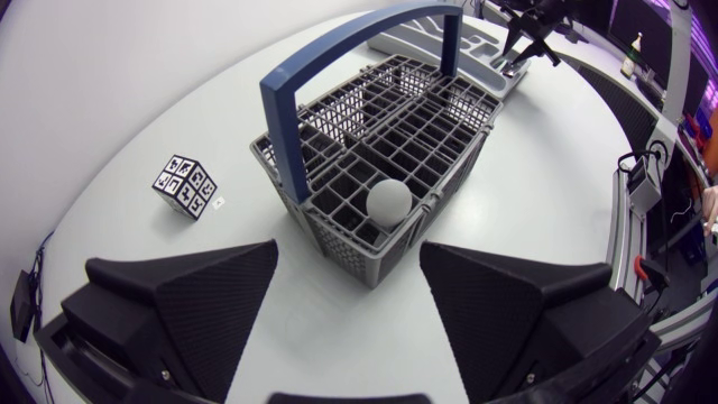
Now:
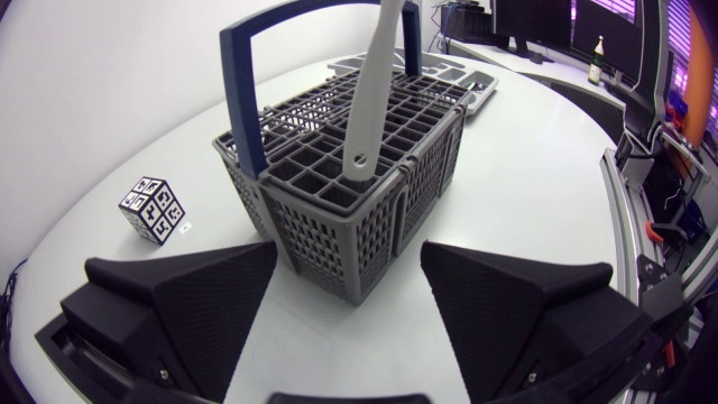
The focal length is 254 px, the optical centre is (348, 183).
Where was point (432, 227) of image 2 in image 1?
[444, 222]
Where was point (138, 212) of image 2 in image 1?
[174, 195]
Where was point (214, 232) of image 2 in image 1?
[248, 209]
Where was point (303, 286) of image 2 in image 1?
[329, 267]
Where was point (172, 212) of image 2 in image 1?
[205, 189]
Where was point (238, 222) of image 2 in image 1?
[271, 199]
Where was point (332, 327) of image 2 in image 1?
[351, 304]
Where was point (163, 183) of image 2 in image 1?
[196, 164]
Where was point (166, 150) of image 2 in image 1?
[191, 114]
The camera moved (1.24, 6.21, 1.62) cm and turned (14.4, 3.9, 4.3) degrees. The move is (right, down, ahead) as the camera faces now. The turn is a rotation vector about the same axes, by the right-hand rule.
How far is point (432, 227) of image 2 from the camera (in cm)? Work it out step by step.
Match in image 1: (444, 222)
Lens distortion: small
Corrected for the turn = (444, 222) rotated by (-14.4, -3.9, -4.3) degrees = (436, 282)
Shift in y = 282 − 227 = 55 px
Pixels from centre = 282 − 183 = 99 px
Depth = (focal length × move down − pixels from centre × move ahead) ÷ shift = (254 × 6.21 − 99 × 1.62) ÷ 55 = (1577.34 − 160.38) ÷ 55 = 1416.96 ÷ 55 = 25.8 cm
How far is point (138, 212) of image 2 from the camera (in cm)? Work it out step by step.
Match in image 1: (174, 195)
Lens distortion: too large to triangulate
Estimated depth ≈ 21.7 cm
